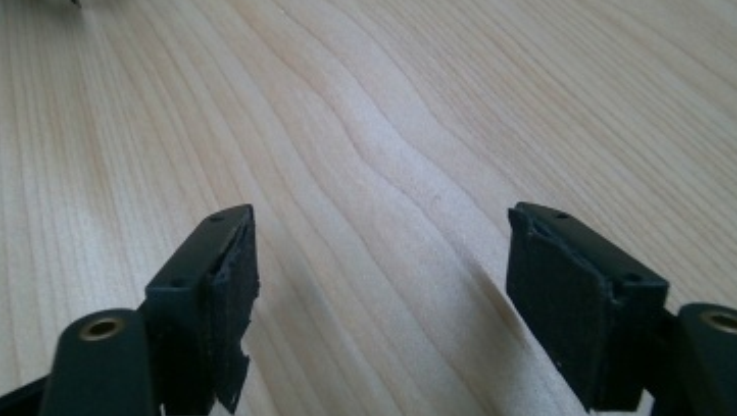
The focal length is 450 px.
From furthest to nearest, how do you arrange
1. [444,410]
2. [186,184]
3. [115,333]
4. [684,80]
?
1. [684,80]
2. [186,184]
3. [444,410]
4. [115,333]

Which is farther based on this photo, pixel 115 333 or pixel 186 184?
pixel 186 184

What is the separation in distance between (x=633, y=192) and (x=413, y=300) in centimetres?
7.2

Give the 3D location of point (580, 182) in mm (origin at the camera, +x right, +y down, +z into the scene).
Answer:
(60, -7, 129)

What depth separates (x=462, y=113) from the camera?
13.9 centimetres

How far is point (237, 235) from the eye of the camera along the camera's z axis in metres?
0.08

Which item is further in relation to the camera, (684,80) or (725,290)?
(684,80)

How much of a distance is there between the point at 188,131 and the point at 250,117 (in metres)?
0.02

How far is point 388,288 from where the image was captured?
111 millimetres

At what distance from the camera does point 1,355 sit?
0.10 metres

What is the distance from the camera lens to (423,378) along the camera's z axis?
0.10 metres

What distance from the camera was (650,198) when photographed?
12.8cm

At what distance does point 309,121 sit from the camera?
13.5 centimetres

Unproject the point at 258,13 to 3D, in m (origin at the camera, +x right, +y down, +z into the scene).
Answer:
(-0.040, -0.071, 0.158)

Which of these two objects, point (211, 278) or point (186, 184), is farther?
point (186, 184)

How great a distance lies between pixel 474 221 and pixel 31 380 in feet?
0.37

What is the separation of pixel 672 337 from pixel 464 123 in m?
0.09

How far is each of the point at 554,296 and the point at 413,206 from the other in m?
0.05

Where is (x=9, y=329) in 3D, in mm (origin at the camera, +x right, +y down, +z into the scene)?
(-86, 29, 102)

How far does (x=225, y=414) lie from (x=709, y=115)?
0.537ft

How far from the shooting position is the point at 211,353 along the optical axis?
6.5 centimetres

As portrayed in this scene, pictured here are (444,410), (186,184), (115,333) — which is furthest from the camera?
(186,184)

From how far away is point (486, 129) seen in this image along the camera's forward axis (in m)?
0.14
